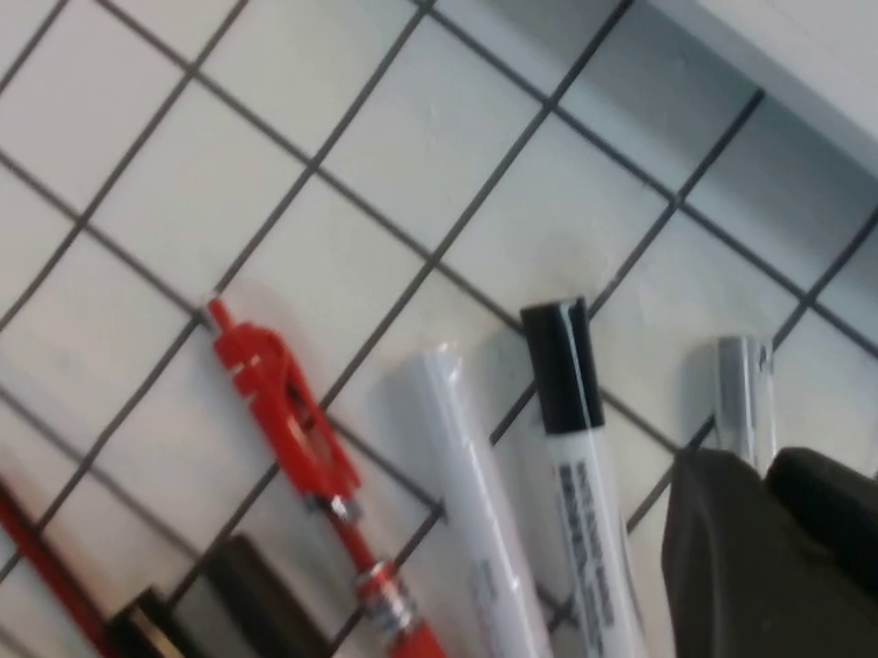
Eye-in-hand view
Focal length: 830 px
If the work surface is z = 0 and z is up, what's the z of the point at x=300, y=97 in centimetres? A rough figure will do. about 0 cm
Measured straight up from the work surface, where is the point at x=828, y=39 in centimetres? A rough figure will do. about 3 cm
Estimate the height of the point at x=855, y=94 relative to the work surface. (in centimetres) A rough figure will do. about 3 cm
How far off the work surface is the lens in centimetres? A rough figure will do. about 21 cm
